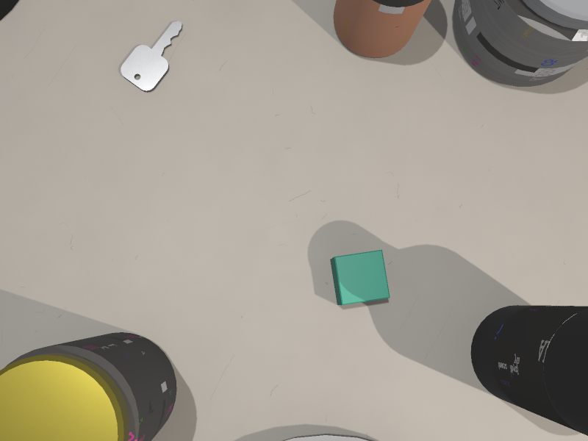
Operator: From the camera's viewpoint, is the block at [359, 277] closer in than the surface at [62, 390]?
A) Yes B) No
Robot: B) No
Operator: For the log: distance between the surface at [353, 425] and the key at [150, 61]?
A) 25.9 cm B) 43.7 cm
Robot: A) 25.9 cm
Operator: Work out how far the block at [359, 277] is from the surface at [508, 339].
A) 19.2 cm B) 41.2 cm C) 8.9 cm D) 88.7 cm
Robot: C) 8.9 cm
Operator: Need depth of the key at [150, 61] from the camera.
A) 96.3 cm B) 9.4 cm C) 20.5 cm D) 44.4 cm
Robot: D) 44.4 cm
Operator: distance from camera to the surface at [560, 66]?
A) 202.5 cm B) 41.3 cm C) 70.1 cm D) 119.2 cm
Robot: B) 41.3 cm
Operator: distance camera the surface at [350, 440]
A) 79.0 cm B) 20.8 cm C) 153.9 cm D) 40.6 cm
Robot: D) 40.6 cm
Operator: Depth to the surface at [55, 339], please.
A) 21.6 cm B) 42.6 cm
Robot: B) 42.6 cm
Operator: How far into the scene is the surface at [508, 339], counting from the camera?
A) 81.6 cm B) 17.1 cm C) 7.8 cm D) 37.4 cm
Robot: D) 37.4 cm
